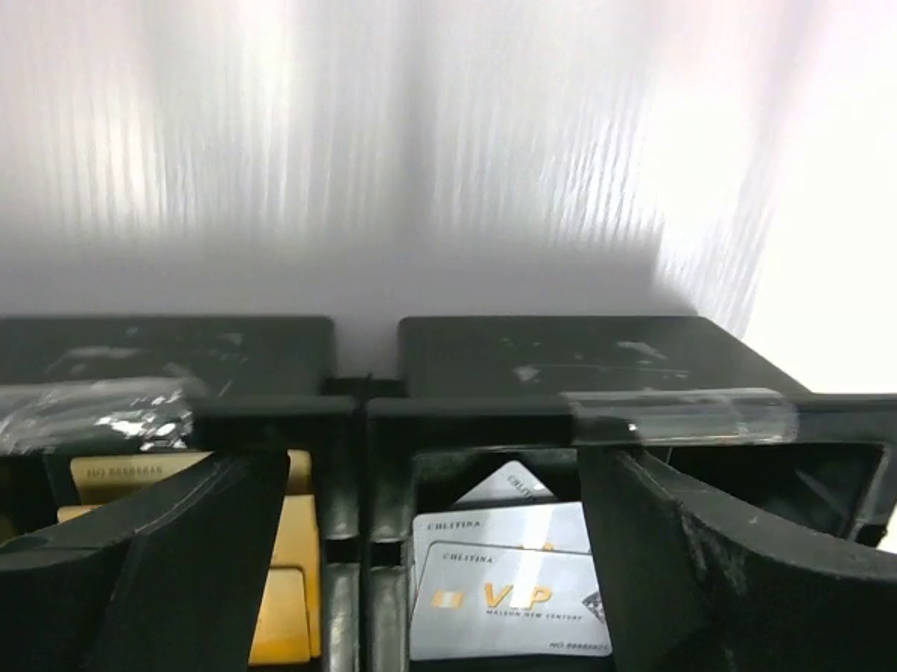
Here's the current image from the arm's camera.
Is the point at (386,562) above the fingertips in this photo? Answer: no
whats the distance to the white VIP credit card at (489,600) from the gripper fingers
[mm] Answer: 69 mm
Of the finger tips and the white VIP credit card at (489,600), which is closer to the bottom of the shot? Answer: the white VIP credit card at (489,600)
